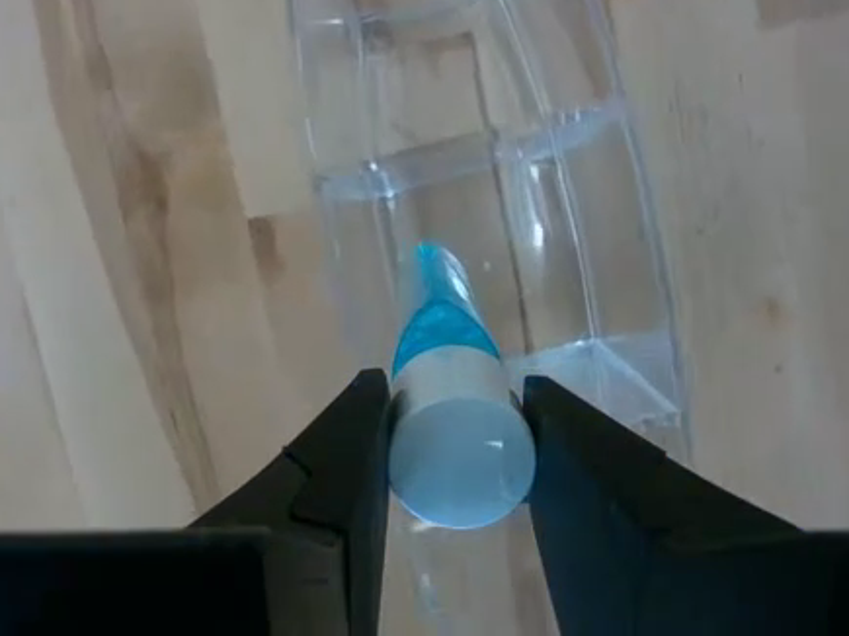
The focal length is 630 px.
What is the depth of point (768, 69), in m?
0.21
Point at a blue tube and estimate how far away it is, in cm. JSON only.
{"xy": [447, 402], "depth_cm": 8.9}
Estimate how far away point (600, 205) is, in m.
0.22
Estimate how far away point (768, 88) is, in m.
0.21
